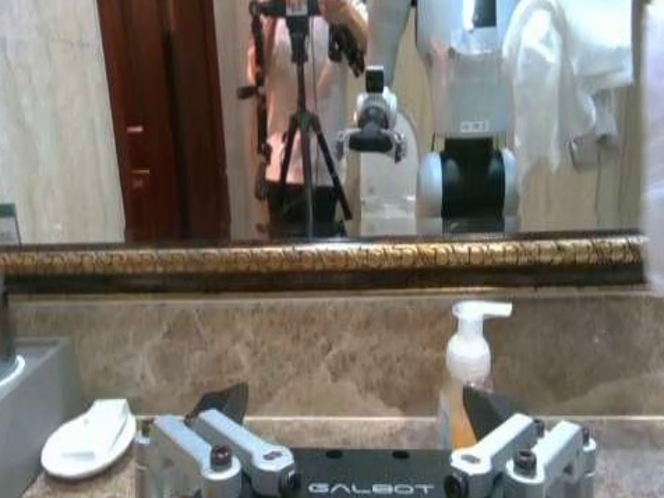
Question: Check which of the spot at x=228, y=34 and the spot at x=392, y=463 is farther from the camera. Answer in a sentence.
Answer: Of the spot at x=228, y=34 and the spot at x=392, y=463, the one sitting further away is the spot at x=228, y=34.

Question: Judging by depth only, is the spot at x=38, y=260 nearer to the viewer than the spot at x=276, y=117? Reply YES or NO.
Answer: YES

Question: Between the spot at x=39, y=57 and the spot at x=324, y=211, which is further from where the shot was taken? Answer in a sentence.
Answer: Ranking the spot at x=324, y=211 and the spot at x=39, y=57 by depth, the farther comes out as the spot at x=324, y=211.

